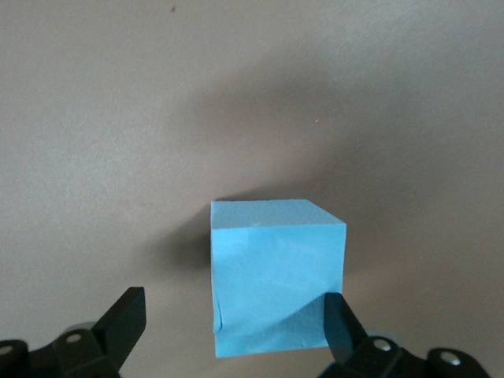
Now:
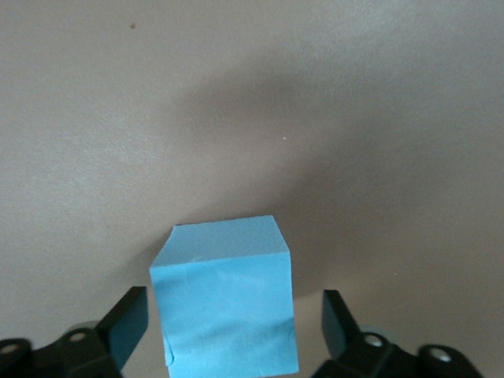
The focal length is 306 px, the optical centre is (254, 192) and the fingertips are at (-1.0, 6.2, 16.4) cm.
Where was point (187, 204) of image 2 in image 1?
[221, 184]
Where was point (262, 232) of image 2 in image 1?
[307, 210]
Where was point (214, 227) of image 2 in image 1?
[254, 205]
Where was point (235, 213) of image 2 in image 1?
[268, 194]
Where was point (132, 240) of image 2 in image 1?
[167, 218]
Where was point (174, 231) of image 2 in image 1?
[213, 205]
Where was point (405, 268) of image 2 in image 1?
[426, 257]
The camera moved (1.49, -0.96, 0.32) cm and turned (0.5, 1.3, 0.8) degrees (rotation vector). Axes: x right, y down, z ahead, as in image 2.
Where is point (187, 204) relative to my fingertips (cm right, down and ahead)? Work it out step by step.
Match in image 1: (221, 184)
Lens distortion: small
With the camera's turn undone = (221, 184) rotated by (-0.5, -1.3, -0.8) degrees = (214, 187)
Parallax in x = 214 - 187 = 27 px
Pixels from centre = 214 - 254 = -40 px
Depth = (focal length * move right - pixels from centre * move ahead) / parallax = (306 * 1.49 - (-40) * 0.32) / 27 = (455.94 - (-12.8)) / 27 = 468.74 / 27 = 17.4 cm
Right of the camera = (x - centre x) * depth / focal length = (187 - 254) * 17.4 / 306 = -3.8 cm
Down from the camera = (y - centre y) * depth / focal length = (204 - 192) * 17.4 / 306 = 0.7 cm
Offset = (right, down, depth) - fingertips = (-3.8, 0.7, 17.4) - (-1.0, 6.2, 16.4) = (-2.8, -5.5, 1.0) cm
Between the fingers? no
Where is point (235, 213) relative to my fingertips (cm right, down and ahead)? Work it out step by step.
Match in image 1: (268, 194)
Lens distortion: small
With the camera's turn undone = (268, 194) rotated by (-0.5, -1.3, -0.8) degrees = (261, 197)
Parallax in x = 261 - 235 = 26 px
Pixels from centre = 261 - 254 = 7 px
Depth = (focal length * move right - pixels from centre * move ahead) / parallax = (306 * 1.49 - 7 * 0.32) / 26 = (455.94 - 2.24) / 26 = 453.7 / 26 = 17.4 cm
Right of the camera = (x - centre x) * depth / focal length = (235 - 254) * 17.4 / 306 = -1.1 cm
Down from the camera = (y - centre y) * depth / focal length = (213 - 192) * 17.4 / 306 = 1.2 cm
Offset = (right, down, depth) - fingertips = (-1.1, 1.2, 17.4) - (-1.0, 6.2, 16.4) = (-0.1, -5.0, 1.0) cm
Between the fingers? no
